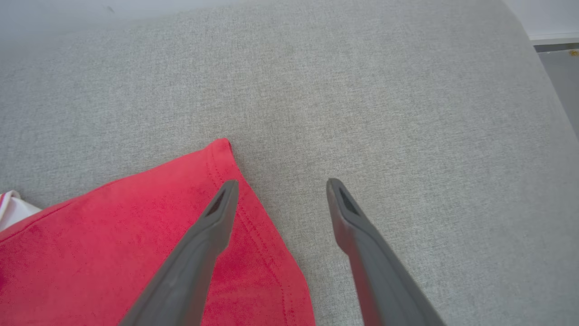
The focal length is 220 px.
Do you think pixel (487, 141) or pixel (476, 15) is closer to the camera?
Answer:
pixel (487, 141)
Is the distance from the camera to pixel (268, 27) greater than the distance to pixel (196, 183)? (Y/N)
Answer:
Y
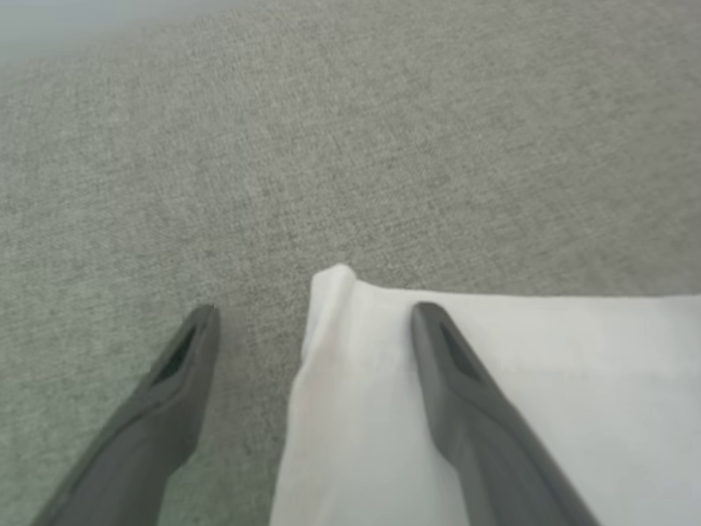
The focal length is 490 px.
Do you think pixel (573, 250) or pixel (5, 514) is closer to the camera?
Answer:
pixel (5, 514)
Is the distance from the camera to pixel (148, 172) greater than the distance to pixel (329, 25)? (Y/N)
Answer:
N
